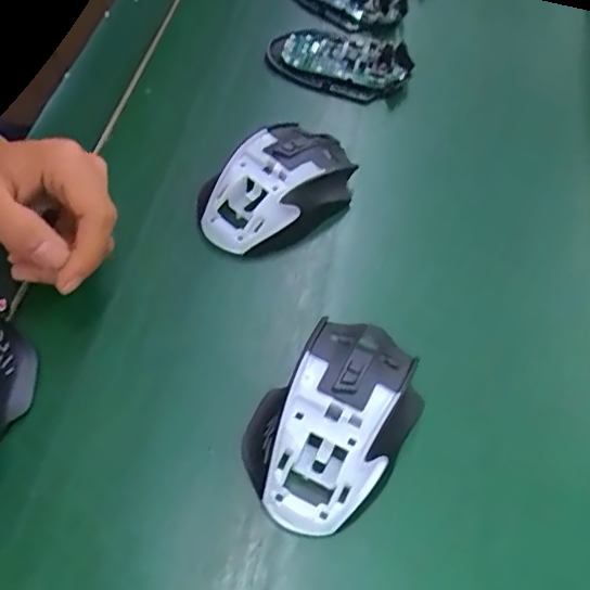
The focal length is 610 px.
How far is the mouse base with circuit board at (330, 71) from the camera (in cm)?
50.2
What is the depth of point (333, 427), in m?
0.296
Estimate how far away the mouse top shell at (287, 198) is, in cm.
40.6
